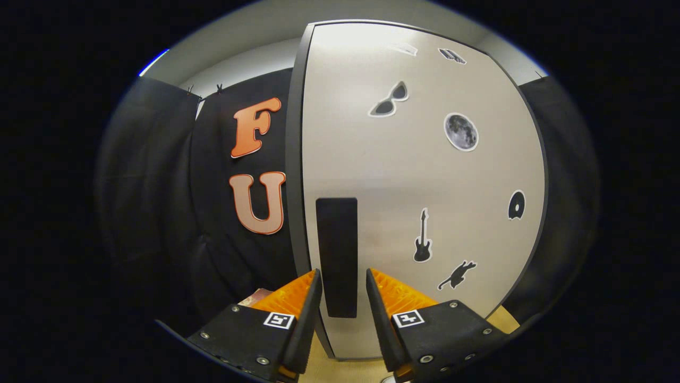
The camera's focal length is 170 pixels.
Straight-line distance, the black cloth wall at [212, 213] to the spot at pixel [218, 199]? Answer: 9.2 cm
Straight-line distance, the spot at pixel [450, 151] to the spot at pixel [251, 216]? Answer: 80.7 cm
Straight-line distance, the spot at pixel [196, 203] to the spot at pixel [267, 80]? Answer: 82.0 cm
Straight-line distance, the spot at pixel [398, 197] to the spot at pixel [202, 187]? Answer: 96.4 cm
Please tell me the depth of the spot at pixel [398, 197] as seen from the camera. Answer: 15.1 cm
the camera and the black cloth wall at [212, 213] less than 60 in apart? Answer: yes
